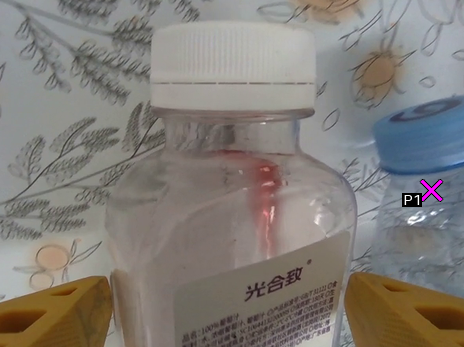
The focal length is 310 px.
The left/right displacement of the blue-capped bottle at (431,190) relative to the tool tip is 86 mm right.
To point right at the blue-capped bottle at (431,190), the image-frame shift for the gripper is up.
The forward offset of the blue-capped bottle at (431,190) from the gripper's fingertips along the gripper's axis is 45 mm.
